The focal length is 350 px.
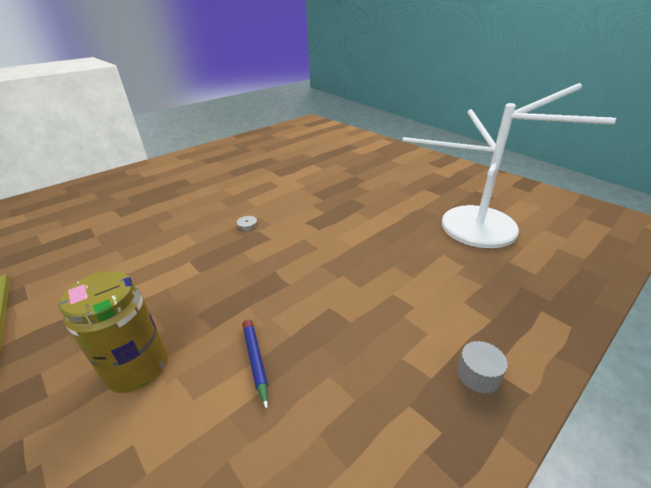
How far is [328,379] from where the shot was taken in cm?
41.3

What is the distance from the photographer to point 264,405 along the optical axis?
38.1 centimetres

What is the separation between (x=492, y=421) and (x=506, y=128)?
41.5cm

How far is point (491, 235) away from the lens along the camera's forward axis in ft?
2.020

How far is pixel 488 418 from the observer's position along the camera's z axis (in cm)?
37.0

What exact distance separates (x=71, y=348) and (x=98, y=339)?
16.1 cm

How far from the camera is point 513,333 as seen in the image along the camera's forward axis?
46.0 centimetres

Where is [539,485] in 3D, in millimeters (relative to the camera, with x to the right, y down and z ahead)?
(592, 666, 979)

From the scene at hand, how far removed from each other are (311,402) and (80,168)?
4.638ft

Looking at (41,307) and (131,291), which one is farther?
(41,307)

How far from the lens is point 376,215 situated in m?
0.709

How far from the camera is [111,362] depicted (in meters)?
0.368

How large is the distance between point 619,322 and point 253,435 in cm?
48.3

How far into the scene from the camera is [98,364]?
37.1 centimetres

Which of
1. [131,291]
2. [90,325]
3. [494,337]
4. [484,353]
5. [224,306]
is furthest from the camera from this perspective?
[224,306]

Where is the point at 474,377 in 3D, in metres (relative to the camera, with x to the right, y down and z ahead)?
(0.162, 0.146, 0.386)

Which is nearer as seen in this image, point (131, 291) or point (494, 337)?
point (131, 291)

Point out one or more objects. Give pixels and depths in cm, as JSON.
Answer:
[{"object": "jar", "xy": [115, 330], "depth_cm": 35.1}, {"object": "cap", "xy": [482, 367], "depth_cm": 38.5}, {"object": "marker", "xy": [255, 360], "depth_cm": 42.0}, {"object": "gear", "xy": [246, 224], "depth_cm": 67.3}]
